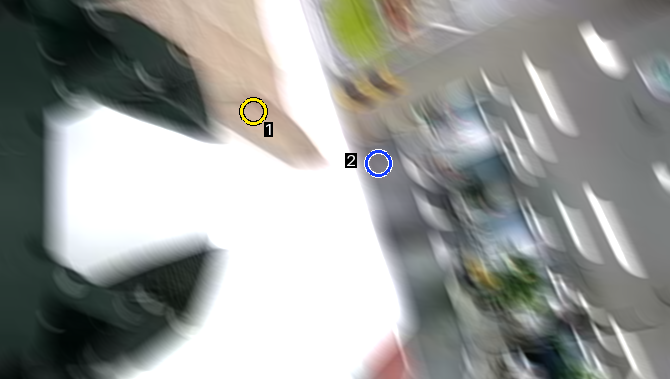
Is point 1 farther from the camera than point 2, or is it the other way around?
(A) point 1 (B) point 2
(B)
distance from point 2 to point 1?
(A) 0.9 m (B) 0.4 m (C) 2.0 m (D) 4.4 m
(D)
